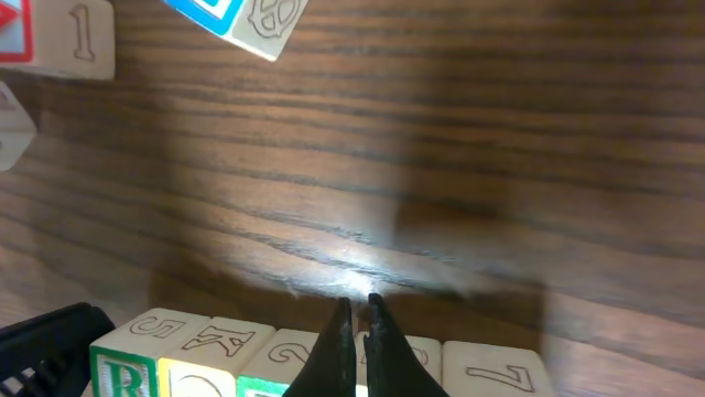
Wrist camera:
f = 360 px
Pixel column 637, row 207 — depth? I need it in metres. A rough figure will do.
0.10m
is pixel column 117, row 60 more distant from the lens than pixel column 668, row 186
yes
For this image, determine the depth of pixel column 25, row 228. I need it in metres. A rough figure will do.
0.17m
Would pixel column 514, row 138 be farther from the viewpoint than pixel column 336, row 287?
no
Find the distance between pixel column 25, row 228 and pixel column 668, row 186. I need it in metres. A rough figure will do.
0.25m
Distance of pixel column 616, row 51 from the lens? I need it in metres. A rough figure will do.
0.10m
